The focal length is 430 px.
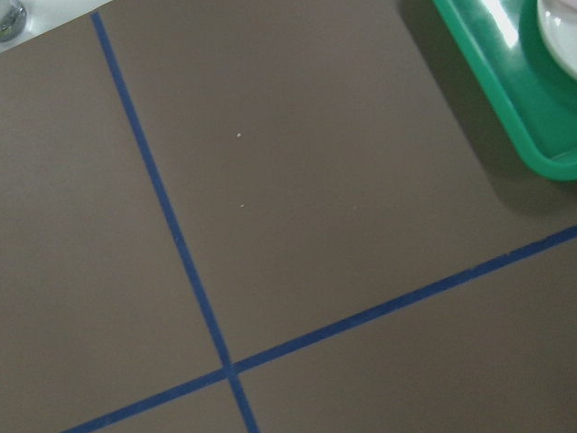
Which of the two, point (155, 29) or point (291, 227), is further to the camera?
point (155, 29)

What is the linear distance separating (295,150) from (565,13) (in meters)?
0.276

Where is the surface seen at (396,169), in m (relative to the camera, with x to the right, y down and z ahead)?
(0.099, -0.043, 0.391)

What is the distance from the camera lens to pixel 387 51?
410mm

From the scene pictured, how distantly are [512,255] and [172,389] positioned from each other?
0.323 meters

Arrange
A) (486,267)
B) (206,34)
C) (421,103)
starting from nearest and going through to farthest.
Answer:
(486,267)
(421,103)
(206,34)

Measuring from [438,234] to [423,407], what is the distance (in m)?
0.148

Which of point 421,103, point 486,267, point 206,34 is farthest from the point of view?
point 206,34

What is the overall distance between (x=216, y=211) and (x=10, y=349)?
0.786 feet

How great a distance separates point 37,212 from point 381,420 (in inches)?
14.97

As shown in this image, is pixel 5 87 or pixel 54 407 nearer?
pixel 54 407

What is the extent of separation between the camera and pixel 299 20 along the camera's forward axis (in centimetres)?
42.5

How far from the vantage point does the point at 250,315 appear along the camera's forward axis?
15.23 inches

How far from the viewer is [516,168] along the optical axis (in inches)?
14.92

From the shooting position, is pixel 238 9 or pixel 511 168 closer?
pixel 511 168

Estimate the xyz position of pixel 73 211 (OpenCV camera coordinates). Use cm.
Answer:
(-21.2, -0.5, 42.2)

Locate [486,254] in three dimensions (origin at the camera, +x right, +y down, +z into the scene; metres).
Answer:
(0.172, 0.033, 0.371)

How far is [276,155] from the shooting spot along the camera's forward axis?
0.407 m

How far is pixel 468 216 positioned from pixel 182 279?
266mm

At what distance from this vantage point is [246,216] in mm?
401

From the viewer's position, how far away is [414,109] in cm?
39.8

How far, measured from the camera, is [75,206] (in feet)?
1.386

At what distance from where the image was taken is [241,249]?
0.397 metres
